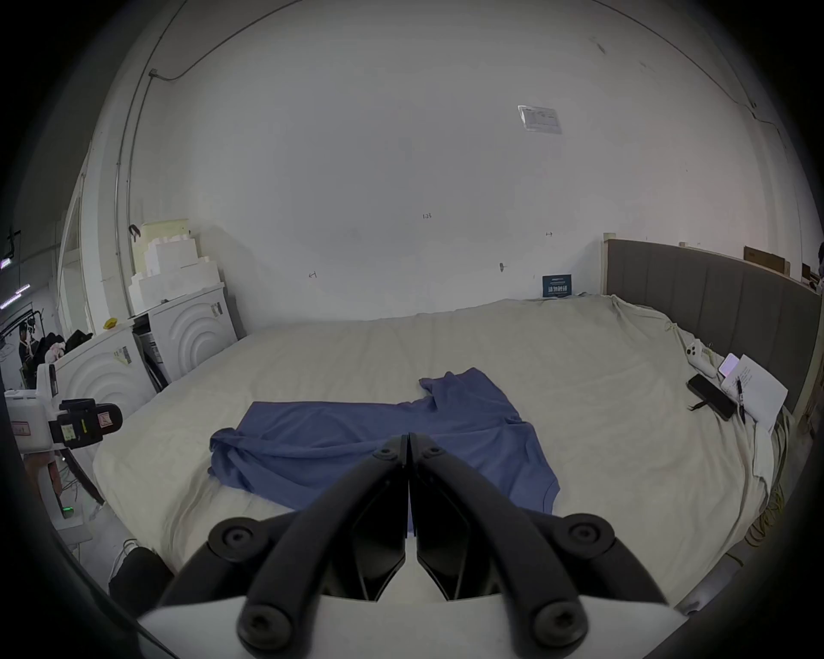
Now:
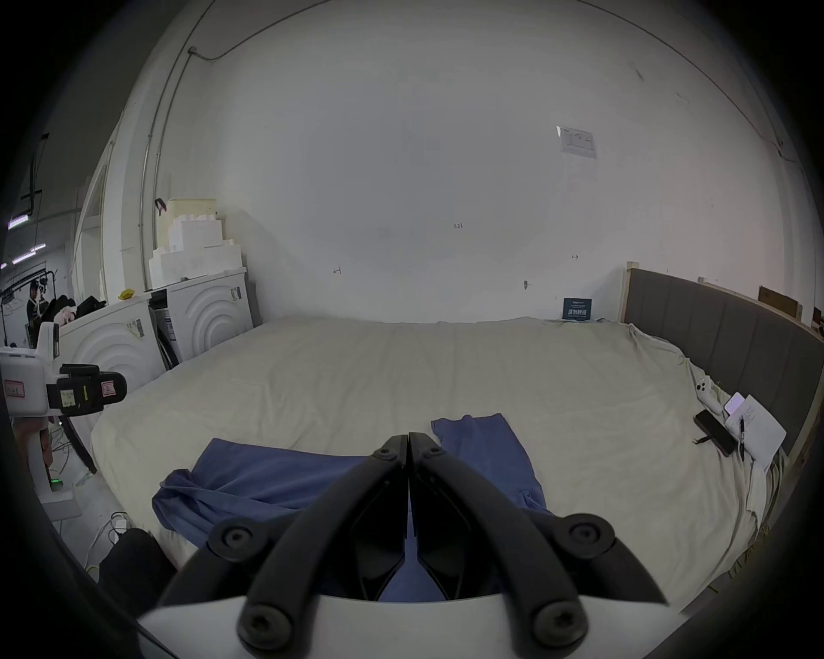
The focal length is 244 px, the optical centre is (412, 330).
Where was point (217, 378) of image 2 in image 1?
[204, 394]
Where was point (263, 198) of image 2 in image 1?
[233, 211]
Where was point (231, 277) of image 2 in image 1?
[210, 294]
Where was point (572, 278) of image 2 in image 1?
[549, 255]
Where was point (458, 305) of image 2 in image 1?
[435, 295]
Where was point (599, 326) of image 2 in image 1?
[580, 300]
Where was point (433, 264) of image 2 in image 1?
[406, 257]
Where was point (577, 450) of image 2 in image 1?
[561, 428]
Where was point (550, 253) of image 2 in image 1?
[523, 233]
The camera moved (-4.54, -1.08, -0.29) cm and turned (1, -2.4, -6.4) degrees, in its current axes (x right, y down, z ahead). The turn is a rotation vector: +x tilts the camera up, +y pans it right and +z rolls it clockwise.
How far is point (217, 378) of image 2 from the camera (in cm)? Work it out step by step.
Same point in image 1: (204, 394)
Lens distortion: too large to triangulate
Depth by eye ≈ 63.2 cm
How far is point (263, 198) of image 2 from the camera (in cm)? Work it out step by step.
Same point in image 1: (233, 211)
Lens distortion: too large to triangulate
Depth by eye ≈ 117.8 cm
